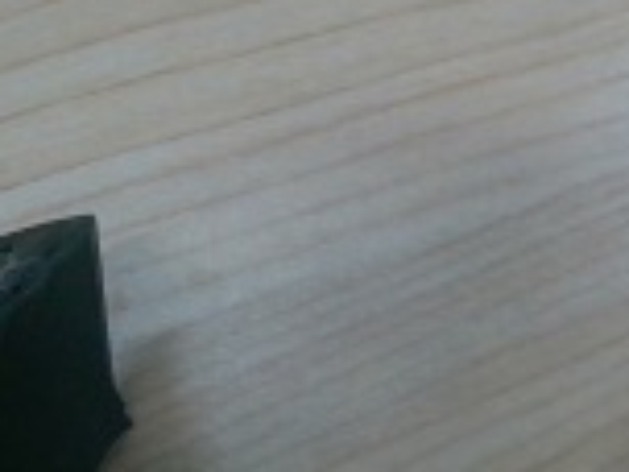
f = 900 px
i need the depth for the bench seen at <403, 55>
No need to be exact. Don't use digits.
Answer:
twelve centimetres
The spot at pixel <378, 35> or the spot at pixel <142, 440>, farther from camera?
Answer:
the spot at pixel <378, 35>
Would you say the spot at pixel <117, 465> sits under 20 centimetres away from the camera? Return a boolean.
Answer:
true
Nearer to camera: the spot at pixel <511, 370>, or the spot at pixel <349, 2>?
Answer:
the spot at pixel <511, 370>
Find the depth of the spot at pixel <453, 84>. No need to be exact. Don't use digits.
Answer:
twelve centimetres
